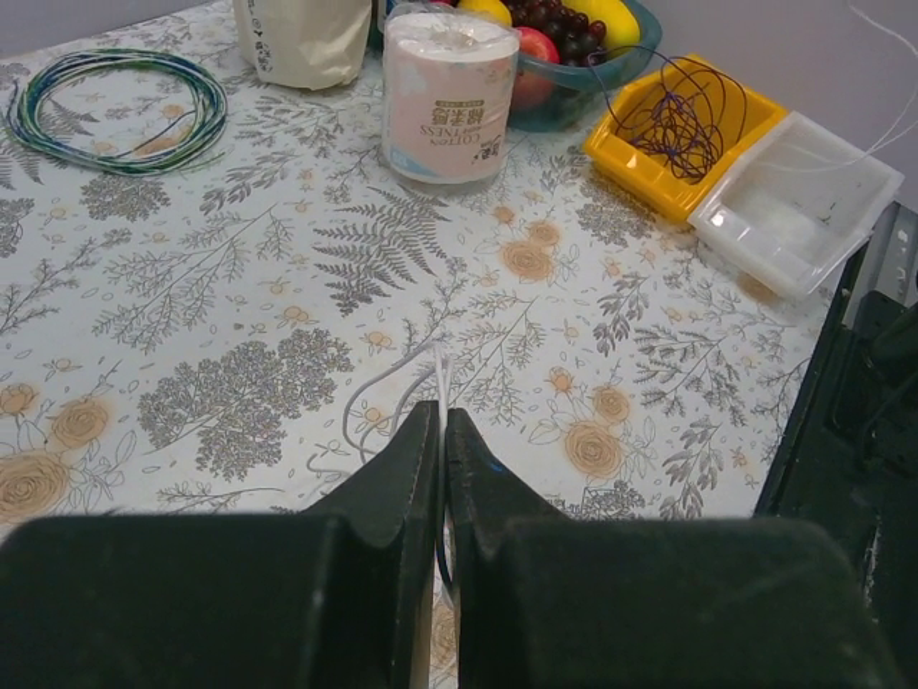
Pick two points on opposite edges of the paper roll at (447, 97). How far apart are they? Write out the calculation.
Actual size ≈ 10.1 cm
Edges: (385, 96), (510, 98)
Apparent size = √((510 − 385)² + (98 − 96)²) = 125 px
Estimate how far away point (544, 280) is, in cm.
45.9
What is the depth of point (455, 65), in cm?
41.1
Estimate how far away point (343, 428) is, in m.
0.35
